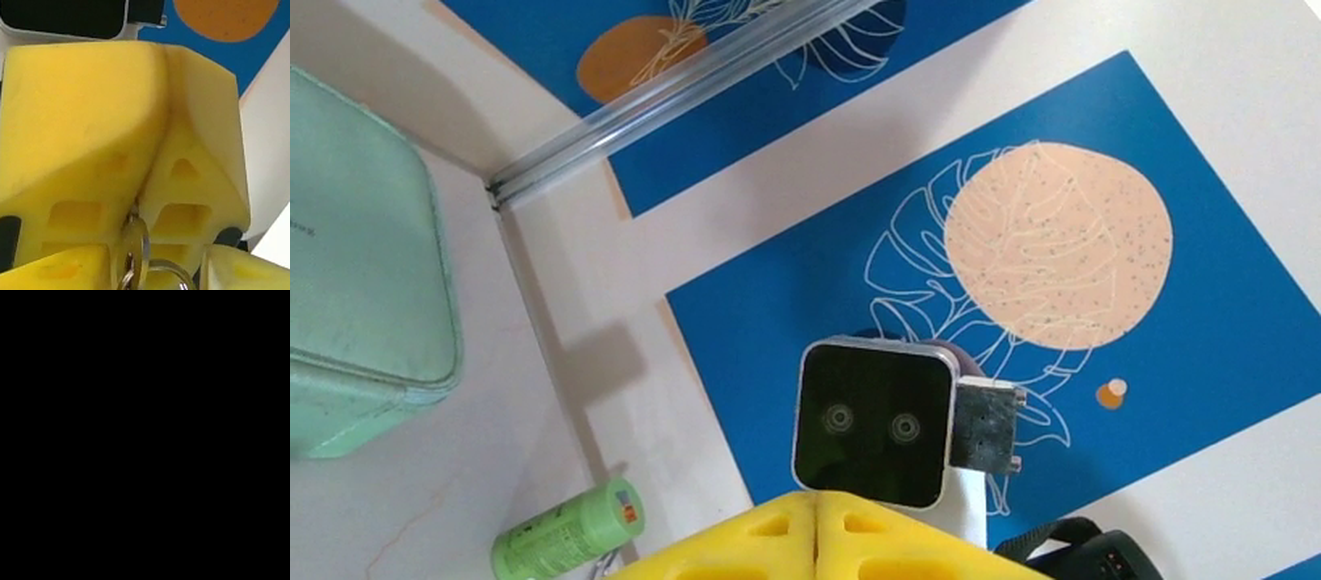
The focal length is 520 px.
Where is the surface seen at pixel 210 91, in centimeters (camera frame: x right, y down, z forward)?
(1.2, -1.0, 9.4)

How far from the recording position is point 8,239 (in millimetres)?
99

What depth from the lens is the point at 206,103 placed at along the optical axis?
92 millimetres

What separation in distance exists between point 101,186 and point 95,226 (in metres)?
0.01

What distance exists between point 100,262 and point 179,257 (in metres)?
0.03

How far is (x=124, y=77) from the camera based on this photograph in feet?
0.27

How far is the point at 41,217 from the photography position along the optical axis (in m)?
0.10

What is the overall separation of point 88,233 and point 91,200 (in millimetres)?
10

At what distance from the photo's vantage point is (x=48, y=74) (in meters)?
0.09

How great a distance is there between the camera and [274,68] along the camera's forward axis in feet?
2.36

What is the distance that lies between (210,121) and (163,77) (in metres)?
0.01

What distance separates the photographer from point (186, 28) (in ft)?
2.28

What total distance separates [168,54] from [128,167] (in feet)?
0.07

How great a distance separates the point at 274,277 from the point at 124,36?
11.5 cm

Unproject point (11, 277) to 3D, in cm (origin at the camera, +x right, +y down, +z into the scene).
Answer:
(-2.0, 2.0, 8.0)

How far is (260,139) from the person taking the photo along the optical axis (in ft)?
2.46

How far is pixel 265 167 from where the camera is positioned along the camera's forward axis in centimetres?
76.2

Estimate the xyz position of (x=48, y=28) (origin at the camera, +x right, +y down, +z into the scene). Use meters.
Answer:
(-0.032, -0.039, 0.168)
